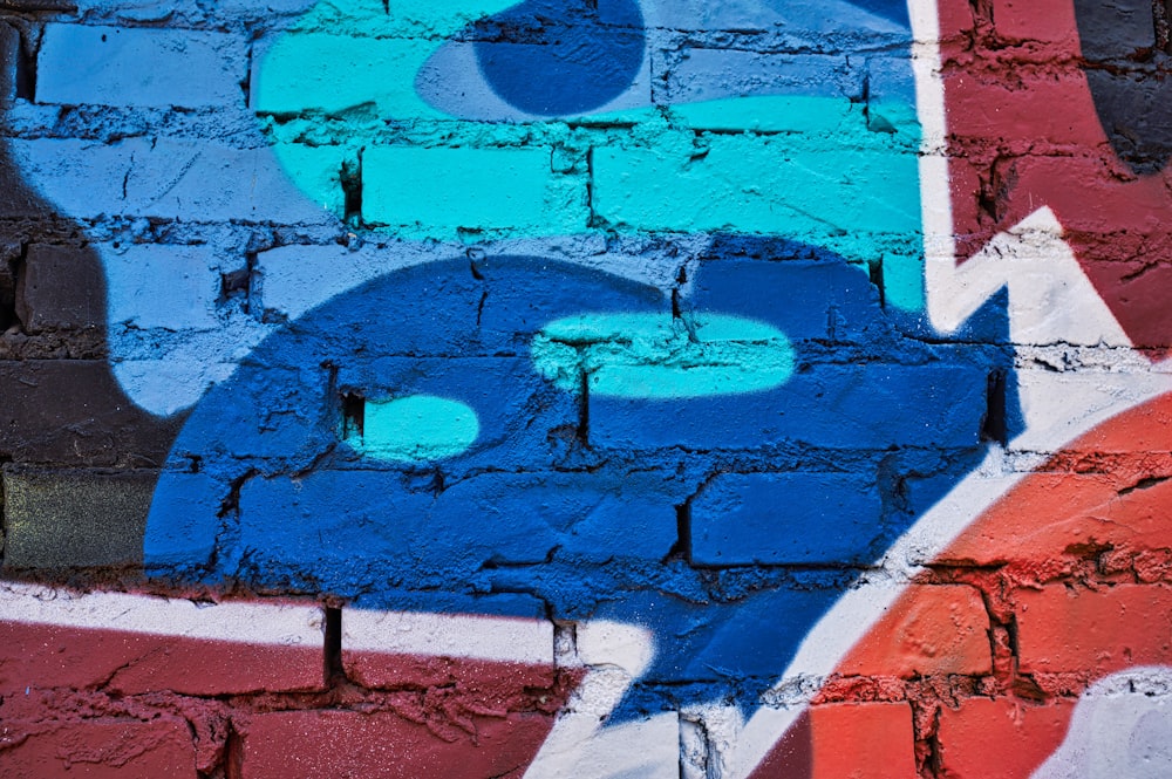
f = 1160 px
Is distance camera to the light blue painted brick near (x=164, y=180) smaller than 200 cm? yep
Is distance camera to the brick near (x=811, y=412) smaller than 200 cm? yep
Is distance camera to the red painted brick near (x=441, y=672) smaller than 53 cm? nope
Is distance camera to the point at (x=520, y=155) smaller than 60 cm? nope
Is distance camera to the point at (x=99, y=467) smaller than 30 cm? nope
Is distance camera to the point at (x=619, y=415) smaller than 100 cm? yep
